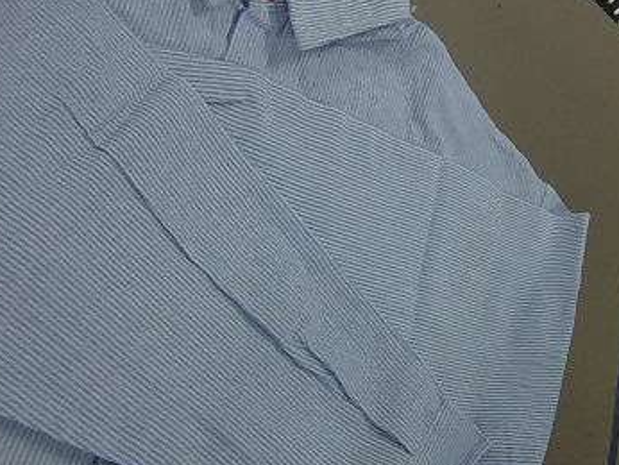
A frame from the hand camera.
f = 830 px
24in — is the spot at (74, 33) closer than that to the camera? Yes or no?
Yes
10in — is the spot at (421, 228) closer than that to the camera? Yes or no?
No
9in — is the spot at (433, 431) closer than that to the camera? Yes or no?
No
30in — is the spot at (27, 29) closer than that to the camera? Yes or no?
Yes
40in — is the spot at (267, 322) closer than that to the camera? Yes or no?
Yes
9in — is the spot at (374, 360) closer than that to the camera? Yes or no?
No
